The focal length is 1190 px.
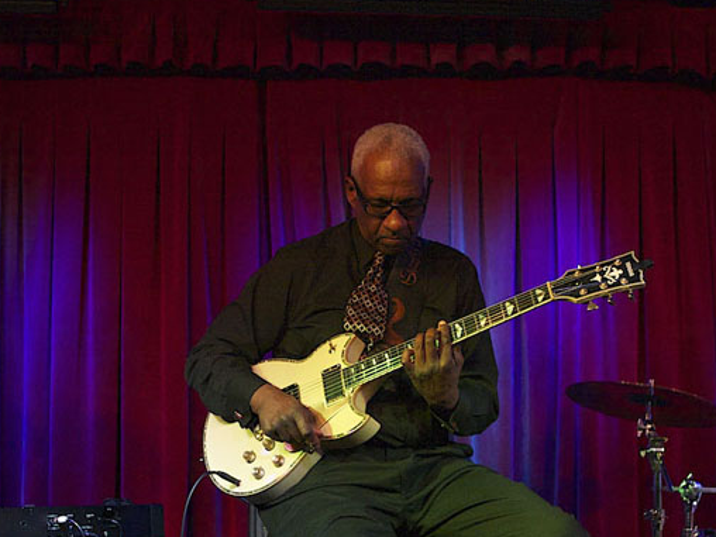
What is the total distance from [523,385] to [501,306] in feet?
6.01

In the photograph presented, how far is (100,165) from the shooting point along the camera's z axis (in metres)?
5.55

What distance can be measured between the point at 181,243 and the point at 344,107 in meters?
1.00

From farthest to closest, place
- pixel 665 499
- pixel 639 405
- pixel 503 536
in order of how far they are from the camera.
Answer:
1. pixel 665 499
2. pixel 639 405
3. pixel 503 536

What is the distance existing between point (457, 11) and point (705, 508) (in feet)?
8.28

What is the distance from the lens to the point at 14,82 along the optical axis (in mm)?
5647

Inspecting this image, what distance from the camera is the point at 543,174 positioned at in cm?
561

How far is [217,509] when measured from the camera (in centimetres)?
528

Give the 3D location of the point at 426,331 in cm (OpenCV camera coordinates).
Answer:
(21, 19, 358)

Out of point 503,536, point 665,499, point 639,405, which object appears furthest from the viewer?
point 665,499

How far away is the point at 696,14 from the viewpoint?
5.64 meters

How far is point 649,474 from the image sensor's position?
5365 millimetres

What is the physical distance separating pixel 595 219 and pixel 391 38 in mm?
1273

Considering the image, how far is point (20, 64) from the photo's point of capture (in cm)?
548

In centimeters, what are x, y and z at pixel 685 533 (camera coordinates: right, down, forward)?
(118, 95, 417)

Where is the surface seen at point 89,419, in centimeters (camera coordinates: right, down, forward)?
(-120, 68, 532)

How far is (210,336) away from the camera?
394 centimetres

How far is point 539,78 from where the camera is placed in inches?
224

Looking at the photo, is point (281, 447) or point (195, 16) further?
point (195, 16)

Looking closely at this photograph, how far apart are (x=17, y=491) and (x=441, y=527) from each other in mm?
2500

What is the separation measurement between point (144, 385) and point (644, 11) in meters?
2.91

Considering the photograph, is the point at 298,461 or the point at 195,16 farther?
the point at 195,16
